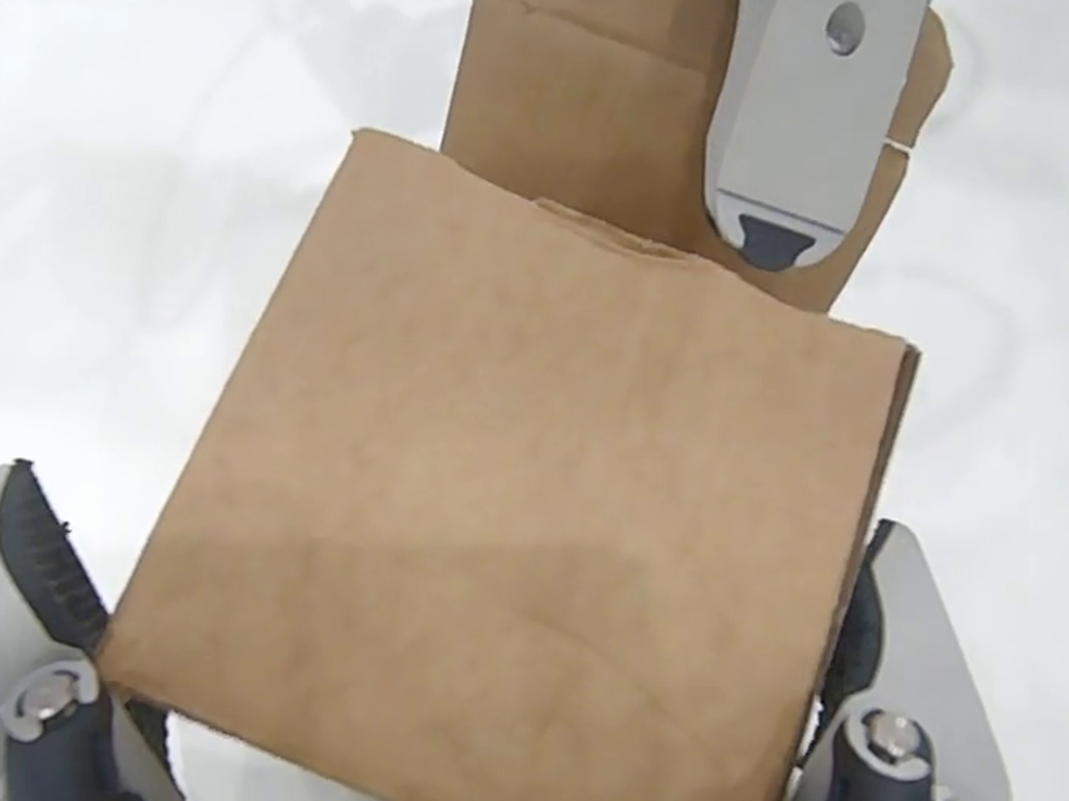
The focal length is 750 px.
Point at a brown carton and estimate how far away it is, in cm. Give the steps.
Location: (510, 530)
Edge pixels: (221, 400), (827, 645)
Apparent size = √((827 - 221)² + (645 - 400)²) = 654 px
Physical size ≈ 8.1 cm
Depth = focal length × physical size / apparent size = 750 × 8.1 / 654 = 9.3 cm
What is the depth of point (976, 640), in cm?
17.8
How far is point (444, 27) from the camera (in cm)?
22.6
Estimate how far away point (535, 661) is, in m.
0.087
